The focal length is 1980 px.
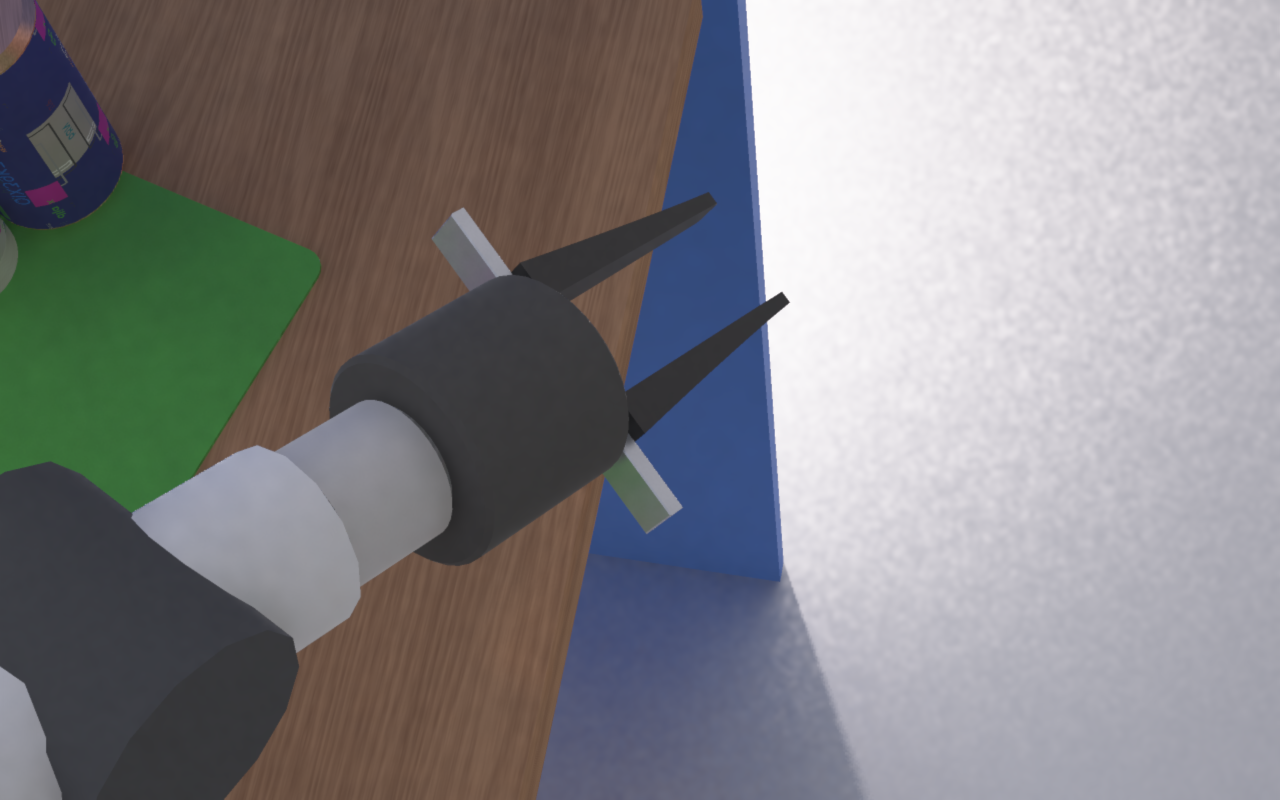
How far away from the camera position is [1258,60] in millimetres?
2005

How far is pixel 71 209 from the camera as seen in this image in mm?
909

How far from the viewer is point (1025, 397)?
187.1 centimetres

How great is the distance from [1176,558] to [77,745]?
1.455m

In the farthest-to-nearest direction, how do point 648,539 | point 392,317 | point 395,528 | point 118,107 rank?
1. point 648,539
2. point 118,107
3. point 392,317
4. point 395,528

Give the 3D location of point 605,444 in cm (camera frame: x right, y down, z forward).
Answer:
(-1.1, 1.4, 60.4)

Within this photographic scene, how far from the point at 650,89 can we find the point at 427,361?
387 millimetres

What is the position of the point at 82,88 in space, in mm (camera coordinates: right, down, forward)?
(-249, -139, 881)

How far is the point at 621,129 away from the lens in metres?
0.921

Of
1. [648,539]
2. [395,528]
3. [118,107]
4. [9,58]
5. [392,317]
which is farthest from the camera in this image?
[648,539]

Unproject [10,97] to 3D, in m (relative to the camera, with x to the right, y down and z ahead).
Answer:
(-0.265, -0.127, 0.831)

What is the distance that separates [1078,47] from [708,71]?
1052 mm

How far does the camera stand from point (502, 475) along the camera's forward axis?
1.872ft

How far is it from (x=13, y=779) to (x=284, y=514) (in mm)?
100

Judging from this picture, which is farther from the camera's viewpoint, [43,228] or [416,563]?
[43,228]

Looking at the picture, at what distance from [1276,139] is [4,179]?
1.429 m

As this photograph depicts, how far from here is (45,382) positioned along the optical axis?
0.889m

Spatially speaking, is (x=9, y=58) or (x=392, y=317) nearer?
(x=9, y=58)

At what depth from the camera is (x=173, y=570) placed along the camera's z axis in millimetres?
507

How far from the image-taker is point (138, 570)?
49.9cm

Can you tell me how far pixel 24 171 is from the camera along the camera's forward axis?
2.867 feet

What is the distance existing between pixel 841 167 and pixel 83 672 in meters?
1.582

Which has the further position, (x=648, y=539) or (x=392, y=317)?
(x=648, y=539)
